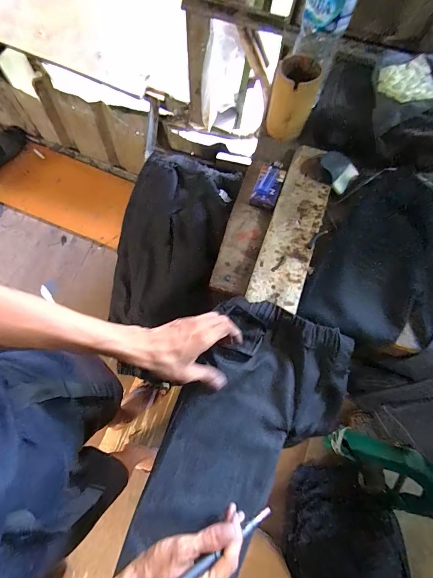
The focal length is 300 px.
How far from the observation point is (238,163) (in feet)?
3.972

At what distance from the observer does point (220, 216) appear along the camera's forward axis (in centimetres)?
96.5

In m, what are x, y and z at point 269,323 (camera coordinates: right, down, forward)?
(0.087, 0.057, 0.498)

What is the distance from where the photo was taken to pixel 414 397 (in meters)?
0.606

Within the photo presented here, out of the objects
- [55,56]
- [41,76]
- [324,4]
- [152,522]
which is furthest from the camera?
[41,76]

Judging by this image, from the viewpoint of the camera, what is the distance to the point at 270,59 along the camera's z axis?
888 mm

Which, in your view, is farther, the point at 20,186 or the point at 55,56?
the point at 20,186

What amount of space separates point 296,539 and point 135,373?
848 millimetres

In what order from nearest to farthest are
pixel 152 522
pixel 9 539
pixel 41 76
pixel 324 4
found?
pixel 9 539 → pixel 152 522 → pixel 324 4 → pixel 41 76

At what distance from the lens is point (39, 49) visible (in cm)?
113.5

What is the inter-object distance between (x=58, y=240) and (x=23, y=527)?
54.47 inches

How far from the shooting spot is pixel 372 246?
1.970 ft

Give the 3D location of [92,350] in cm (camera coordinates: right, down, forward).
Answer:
(-15.8, 7.9, 38.7)

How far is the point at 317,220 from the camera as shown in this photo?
1.998 feet

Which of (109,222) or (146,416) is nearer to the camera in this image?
(146,416)

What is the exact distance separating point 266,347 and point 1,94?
1776mm

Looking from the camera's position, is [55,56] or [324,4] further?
[55,56]

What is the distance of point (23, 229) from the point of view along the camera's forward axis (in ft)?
5.014

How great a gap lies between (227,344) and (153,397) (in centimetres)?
92.1

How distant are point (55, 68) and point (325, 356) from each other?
56.66 inches

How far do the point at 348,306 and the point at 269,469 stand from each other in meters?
0.315

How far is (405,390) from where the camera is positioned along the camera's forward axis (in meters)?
0.604

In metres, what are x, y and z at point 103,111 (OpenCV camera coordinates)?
(-0.464, -0.730, 1.251)
